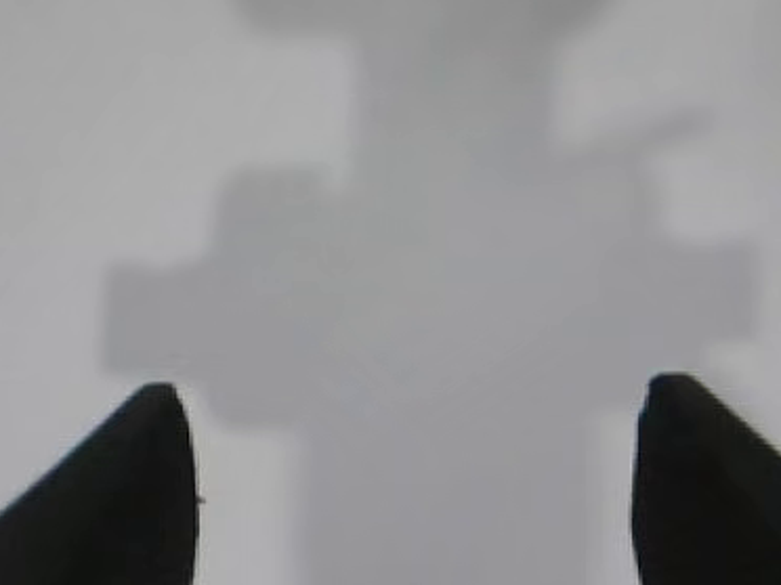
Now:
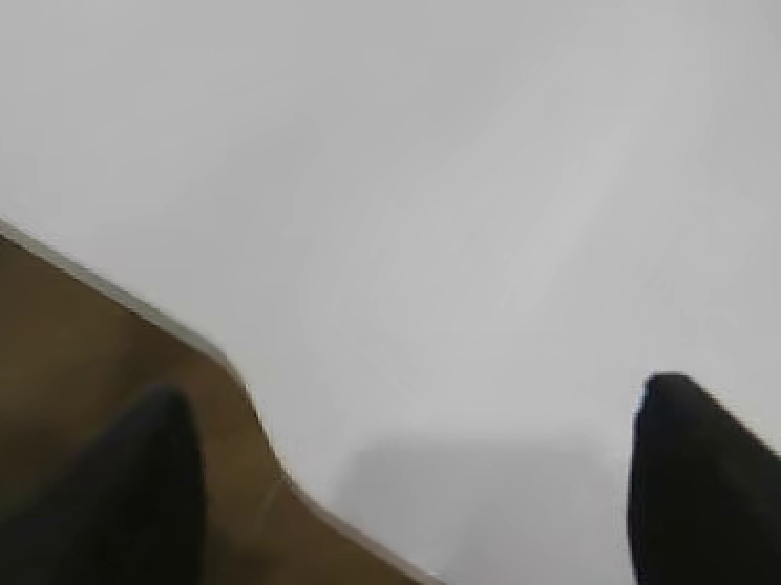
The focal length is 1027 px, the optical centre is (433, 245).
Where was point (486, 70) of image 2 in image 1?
out of view
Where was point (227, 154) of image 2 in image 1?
out of view
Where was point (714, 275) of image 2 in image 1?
out of view
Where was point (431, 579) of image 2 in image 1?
out of view
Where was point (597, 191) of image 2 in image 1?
out of view
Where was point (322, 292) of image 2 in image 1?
out of view
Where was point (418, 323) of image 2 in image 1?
out of view
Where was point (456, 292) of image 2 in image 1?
out of view
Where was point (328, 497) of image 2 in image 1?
out of view
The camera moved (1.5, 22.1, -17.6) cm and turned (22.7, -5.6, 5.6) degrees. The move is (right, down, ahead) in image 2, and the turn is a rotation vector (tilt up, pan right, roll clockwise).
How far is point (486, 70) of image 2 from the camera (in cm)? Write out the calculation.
In image 1: out of view, so can't triangulate
Estimated depth ~ 34.5 cm
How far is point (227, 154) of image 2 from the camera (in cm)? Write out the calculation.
In image 1: out of view, so can't triangulate
Estimated depth ~ 32.9 cm
